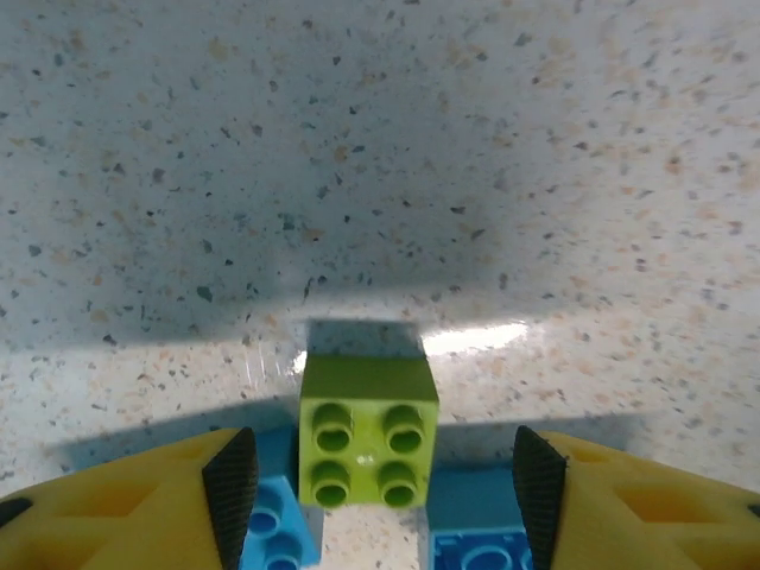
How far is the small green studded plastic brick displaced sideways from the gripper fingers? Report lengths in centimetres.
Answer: 0.4 cm to the left
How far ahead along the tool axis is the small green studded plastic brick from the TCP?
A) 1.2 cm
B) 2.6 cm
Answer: A) 1.2 cm
